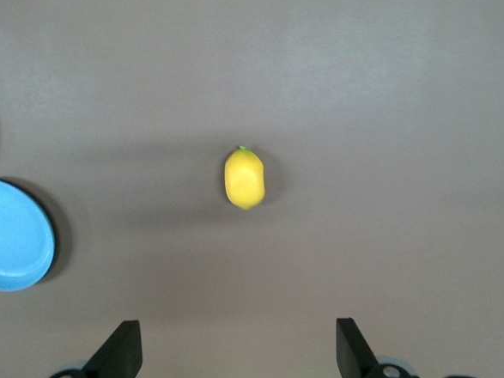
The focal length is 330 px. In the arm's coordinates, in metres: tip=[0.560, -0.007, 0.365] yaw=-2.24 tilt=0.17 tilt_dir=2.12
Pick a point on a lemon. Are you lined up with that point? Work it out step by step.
Lemon: pixel (245, 183)
Going straight down, the gripper lands at: (265, 181)
Gap right in the picture ~ -0.028 m
Gap up in the picture ~ 0.000 m
Picture right, in the arm's axes = (cos(yaw), sin(yaw)) = (cos(-2.24), sin(-2.24)) = (-0.620, -0.784)
Picture up, in the arm's axes = (-sin(yaw), cos(yaw)) = (0.784, -0.620)
Move = gap right * picture right + gap up * picture up = -0.028 * (-0.620, -0.784) + 0.000 * (0.784, -0.620) = (0.017, 0.022) m
New position = tip + move = (0.560, -0.007) + (0.017, 0.022) = (0.577, 0.015) m
Length of the move = sqrt(0.017**2 + 0.022**2) = 0.028 m
Lined up (within 0.02 m)? 0.028 >= 0.02, so no
